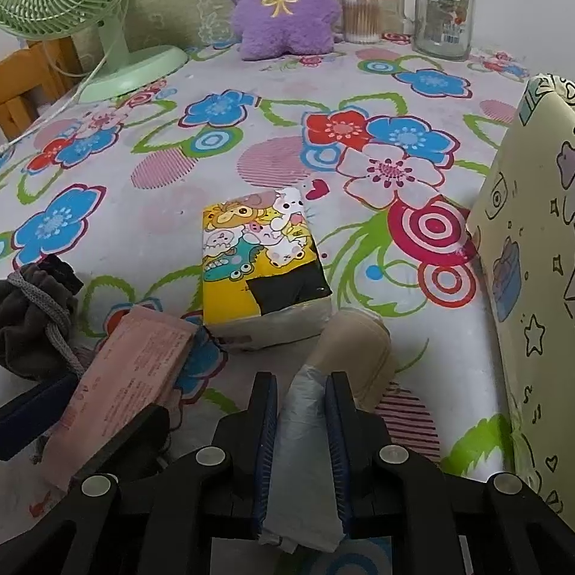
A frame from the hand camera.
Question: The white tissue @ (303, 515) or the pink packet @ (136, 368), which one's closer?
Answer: The white tissue.

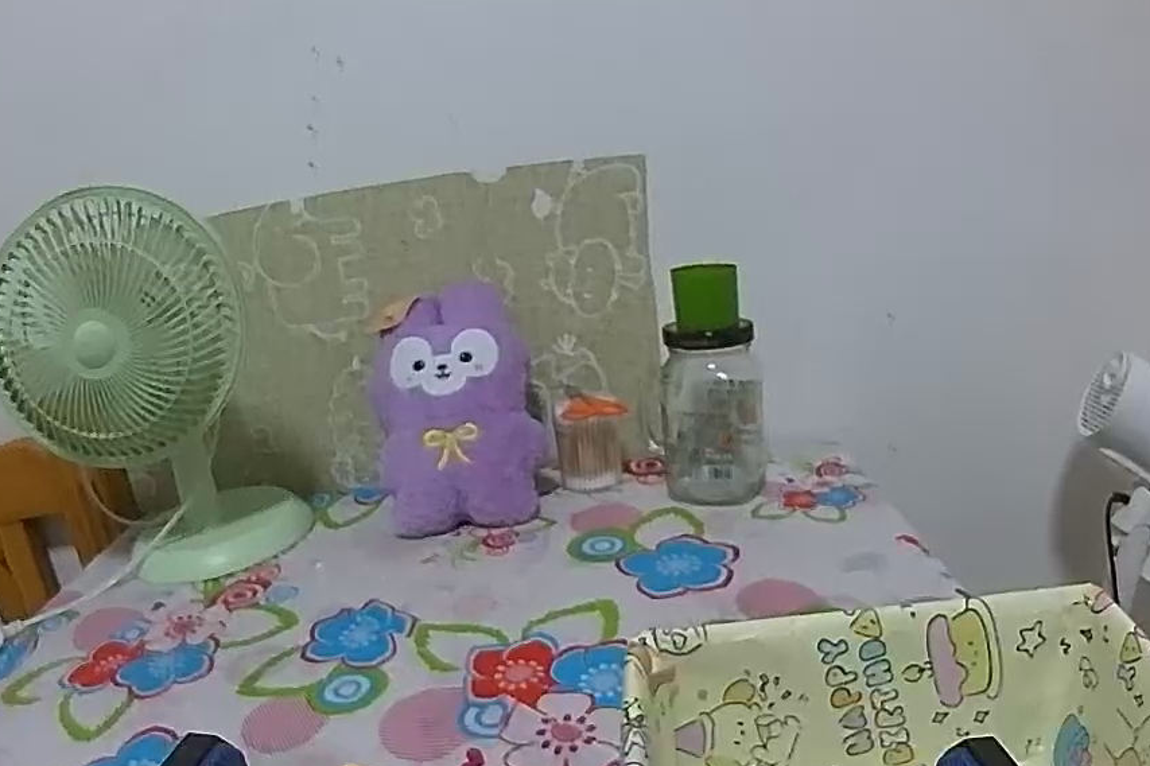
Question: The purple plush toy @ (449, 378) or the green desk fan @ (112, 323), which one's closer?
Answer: The green desk fan.

